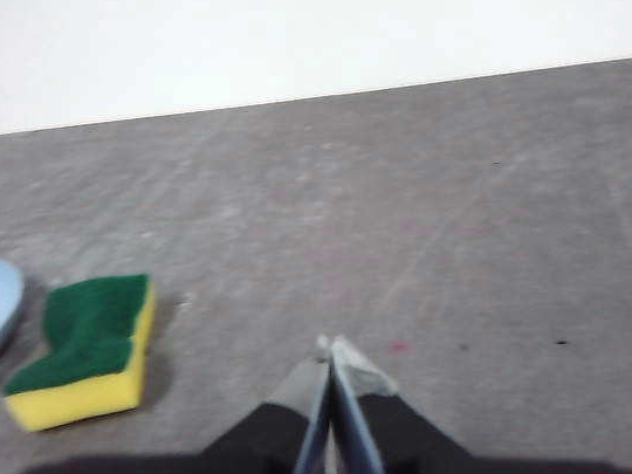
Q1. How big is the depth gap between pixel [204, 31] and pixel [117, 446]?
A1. Around 46.3 centimetres

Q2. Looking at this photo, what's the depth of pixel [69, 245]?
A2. Around 48.9 centimetres

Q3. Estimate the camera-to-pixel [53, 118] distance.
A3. Around 84.5 centimetres

